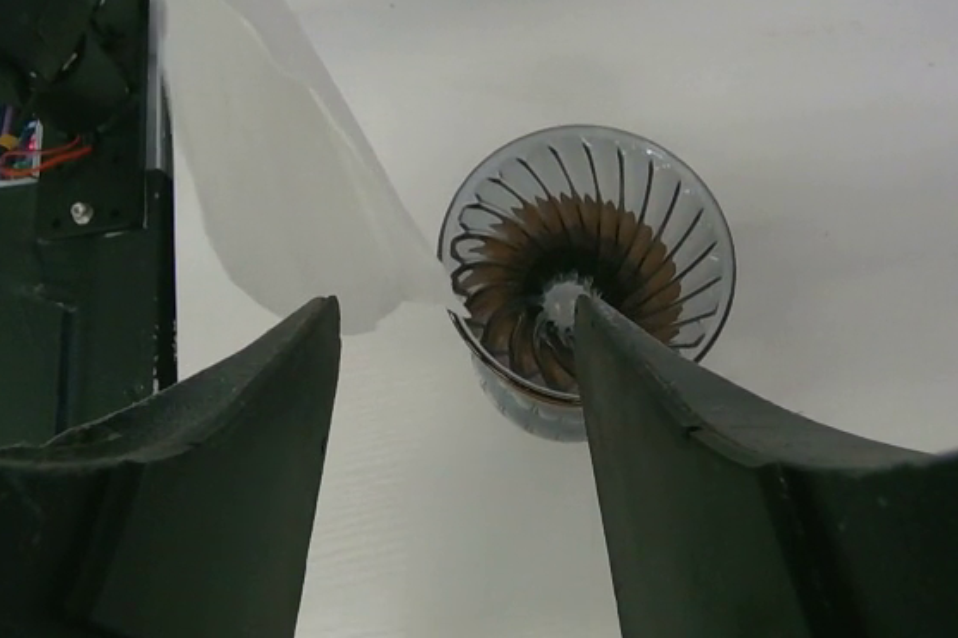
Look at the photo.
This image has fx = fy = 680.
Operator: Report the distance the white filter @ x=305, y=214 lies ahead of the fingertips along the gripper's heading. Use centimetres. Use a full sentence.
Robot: Along the tool axis, the white filter @ x=305, y=214 sits beyond the tool tip by 1.3 centimetres.
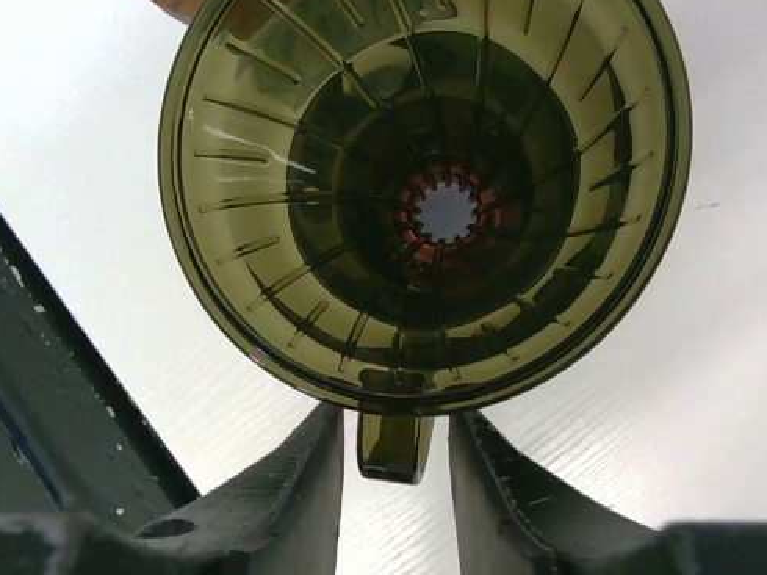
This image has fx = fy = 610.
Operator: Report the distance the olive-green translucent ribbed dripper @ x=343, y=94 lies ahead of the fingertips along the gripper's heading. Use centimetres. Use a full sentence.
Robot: Along the tool axis, the olive-green translucent ribbed dripper sits beyond the tool tip by 7.2 centimetres.
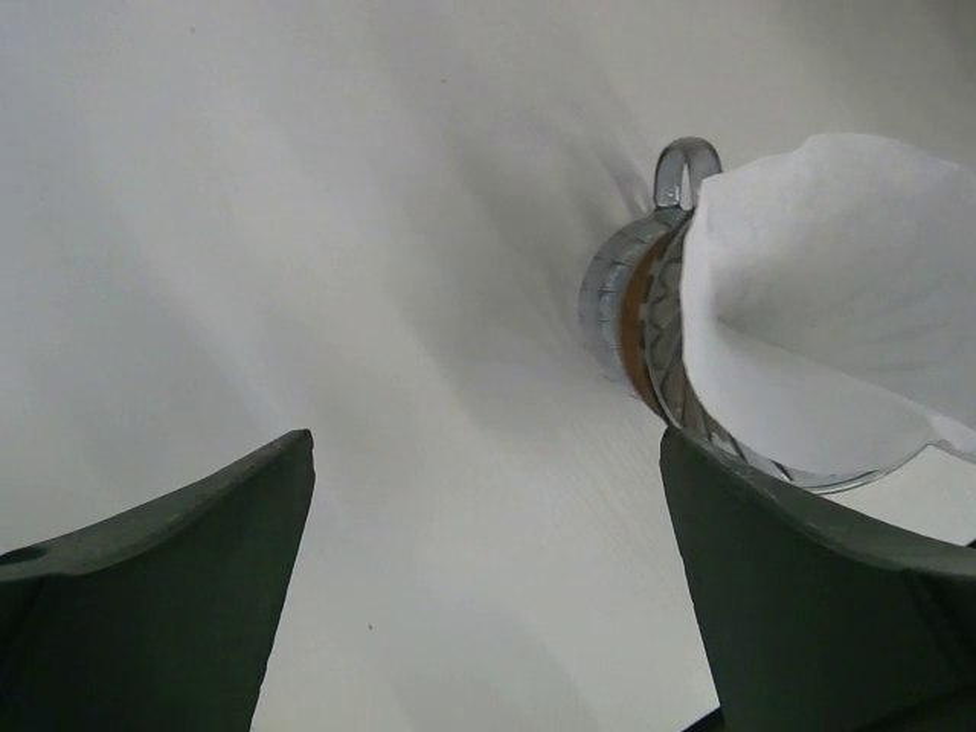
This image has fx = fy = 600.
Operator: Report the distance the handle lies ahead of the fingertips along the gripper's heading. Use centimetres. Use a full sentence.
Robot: Along the tool axis, the handle sits beyond the tool tip by 21.2 centimetres.
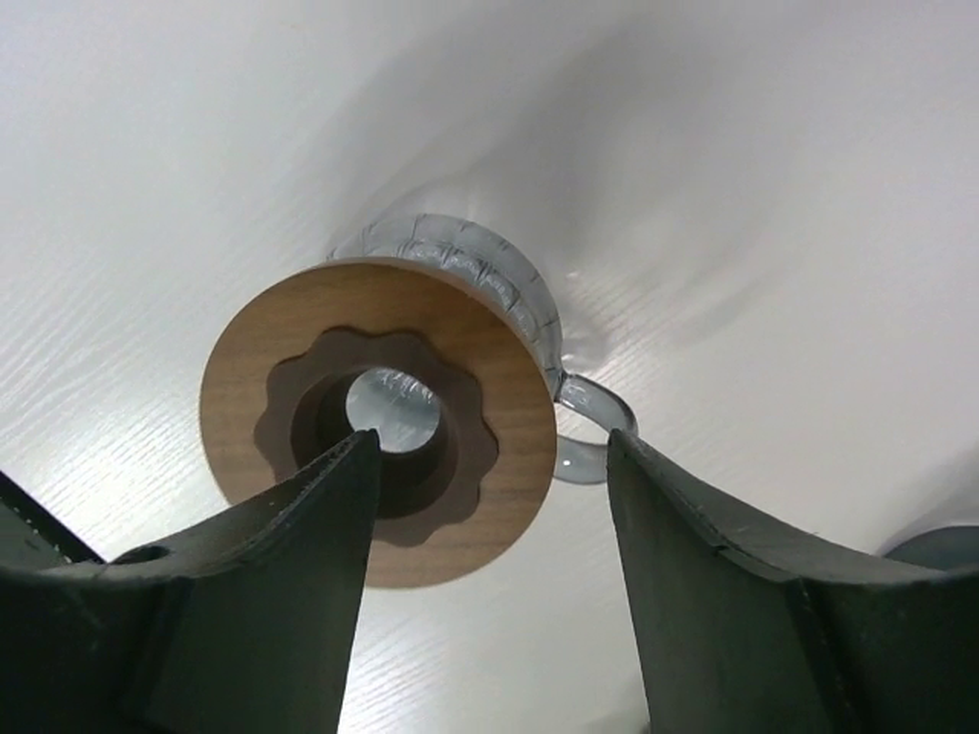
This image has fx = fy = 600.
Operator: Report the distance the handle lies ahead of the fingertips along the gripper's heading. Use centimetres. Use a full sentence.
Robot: Along the tool axis, the handle sits beyond the tool tip by 1.9 centimetres.
